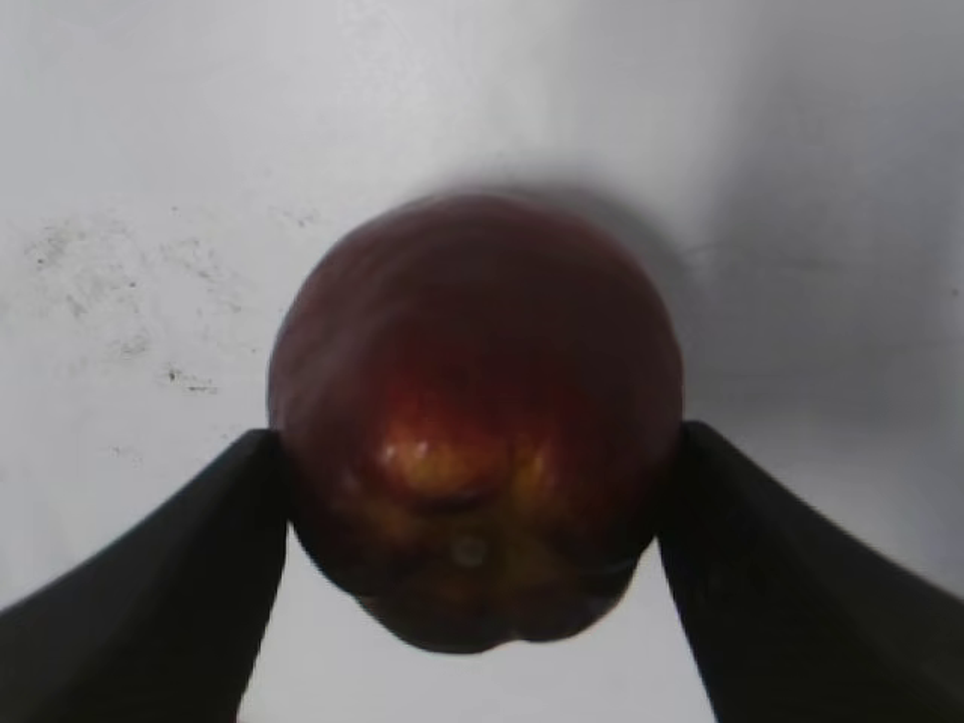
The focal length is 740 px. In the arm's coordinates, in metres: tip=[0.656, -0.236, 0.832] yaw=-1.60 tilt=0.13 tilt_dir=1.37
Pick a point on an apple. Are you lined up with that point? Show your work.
Apple: at (475, 408)
Spot straight below the gripper: (478, 489)
Gap right in the picture ≈ 0.001 m
Gap up in the picture ≈ 0.025 m
Picture right, in the arm's axes = (cos(yaw), sin(yaw)) = (cos(-1.60), sin(-1.60)) = (-0.029, -1.000)
Picture up, in the arm's axes = (-sin(yaw), cos(yaw)) = (1.000, -0.029)
Move = gap right * picture right + gap up * picture up = 0.001 * (-0.029, -1.000) + 0.025 * (1.000, -0.029) = (0.025, -0.002) m
Goal = tip + move = (0.656, -0.236) + (0.025, -0.002) = (0.681, -0.238) m
Length of the move = sqrt(0.025^2 + (-0.002)^2) = 0.025 m
Lined up (within 0.02 m)? 0.025 >= 0.02, so no
